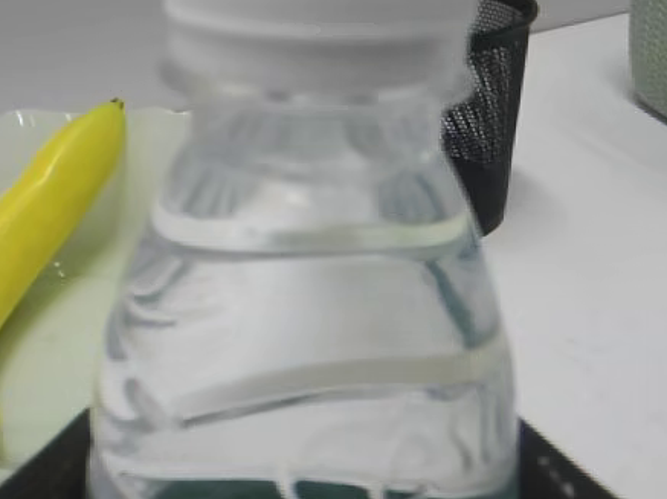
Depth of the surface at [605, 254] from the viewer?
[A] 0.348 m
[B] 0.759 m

A

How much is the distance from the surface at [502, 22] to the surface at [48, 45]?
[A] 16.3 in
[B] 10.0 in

B

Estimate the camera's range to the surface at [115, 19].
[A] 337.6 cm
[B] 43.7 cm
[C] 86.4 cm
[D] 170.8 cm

B

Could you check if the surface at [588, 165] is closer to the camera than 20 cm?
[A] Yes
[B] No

B

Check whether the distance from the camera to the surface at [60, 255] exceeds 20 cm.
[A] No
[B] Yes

B

